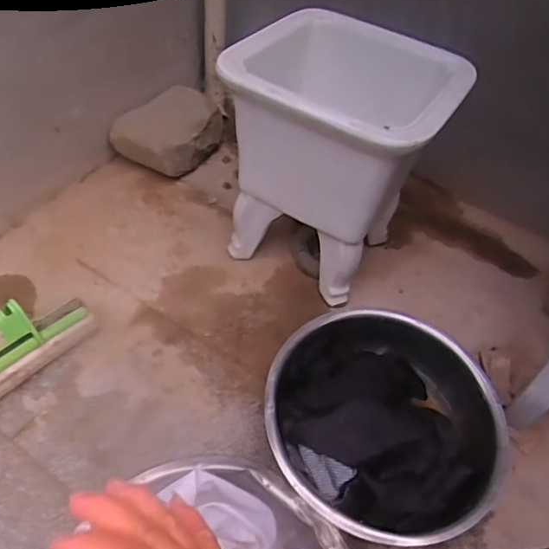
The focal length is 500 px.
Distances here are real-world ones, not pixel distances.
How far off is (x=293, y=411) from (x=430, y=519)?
0.729 feet

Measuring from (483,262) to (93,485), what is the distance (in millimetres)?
841

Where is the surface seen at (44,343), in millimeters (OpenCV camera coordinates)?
(-366, 110, 805)

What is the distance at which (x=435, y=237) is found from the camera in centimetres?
109.2

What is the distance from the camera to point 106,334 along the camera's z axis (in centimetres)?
88.1

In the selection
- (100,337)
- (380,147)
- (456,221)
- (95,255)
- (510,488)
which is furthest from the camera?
(456,221)

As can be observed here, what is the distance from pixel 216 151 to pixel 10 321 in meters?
0.635

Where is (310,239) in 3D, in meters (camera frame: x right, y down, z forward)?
(0.070, -0.068, 0.973)

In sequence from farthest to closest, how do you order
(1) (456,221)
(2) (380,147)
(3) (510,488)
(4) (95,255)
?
(1) (456,221), (4) (95,255), (3) (510,488), (2) (380,147)

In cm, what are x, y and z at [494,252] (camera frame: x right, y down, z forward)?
(47.9, -4.8, 109.0)

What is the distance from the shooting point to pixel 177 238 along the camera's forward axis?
1.006m

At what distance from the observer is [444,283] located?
3.312 feet

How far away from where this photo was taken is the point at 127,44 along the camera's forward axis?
3.516 ft

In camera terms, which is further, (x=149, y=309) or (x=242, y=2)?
(x=242, y=2)

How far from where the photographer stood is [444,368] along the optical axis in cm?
79.9

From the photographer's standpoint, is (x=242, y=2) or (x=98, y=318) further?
(x=242, y=2)

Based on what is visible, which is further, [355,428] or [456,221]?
[456,221]

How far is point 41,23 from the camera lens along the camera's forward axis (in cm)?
88.9

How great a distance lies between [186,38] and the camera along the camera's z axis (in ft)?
3.820

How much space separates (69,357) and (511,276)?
862mm

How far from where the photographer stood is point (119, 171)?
111.8 cm

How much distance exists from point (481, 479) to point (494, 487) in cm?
2.3

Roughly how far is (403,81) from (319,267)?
34.8 centimetres
